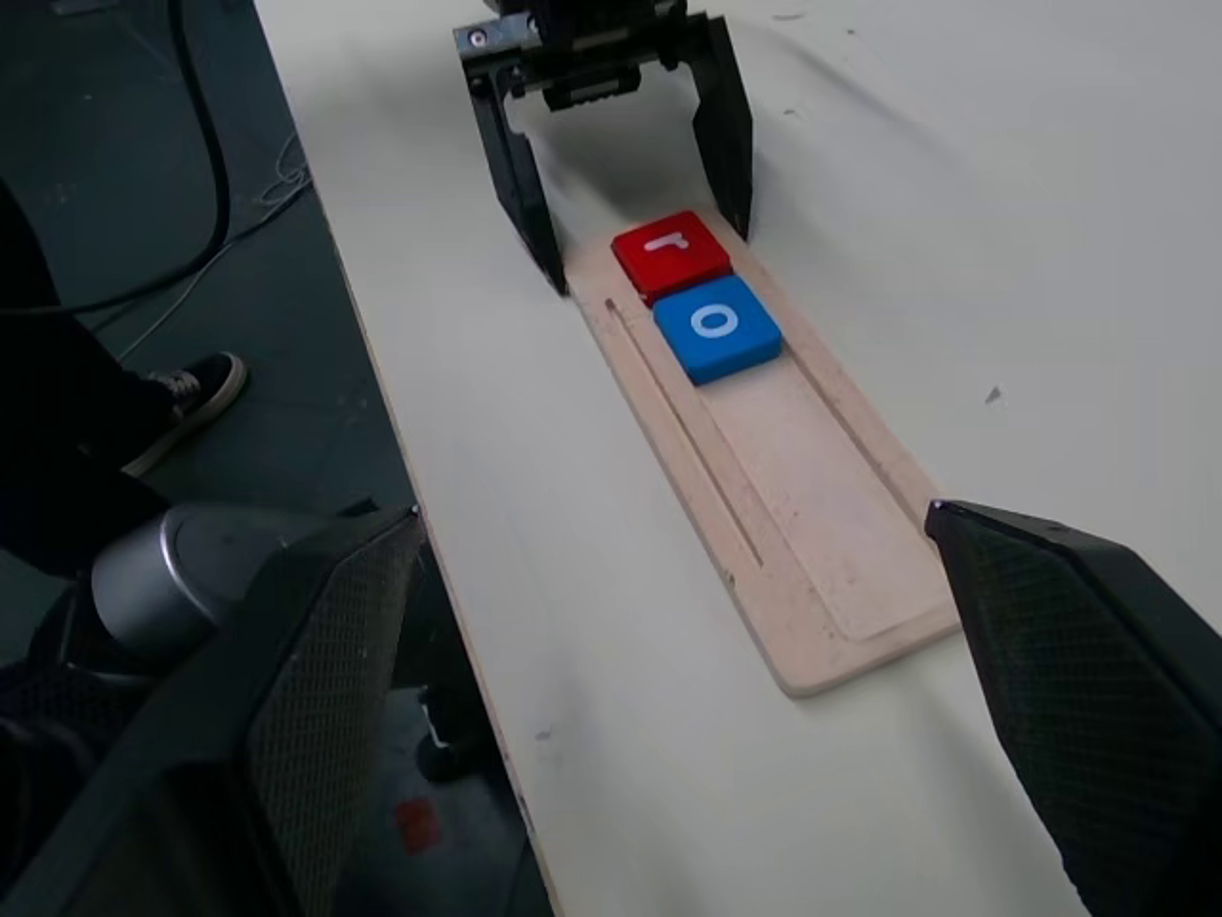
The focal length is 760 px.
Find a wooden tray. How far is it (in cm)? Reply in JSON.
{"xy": [804, 497], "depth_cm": 20.1}
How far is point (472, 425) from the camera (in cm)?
23.6
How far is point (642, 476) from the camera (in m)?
0.217
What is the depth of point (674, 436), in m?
0.218
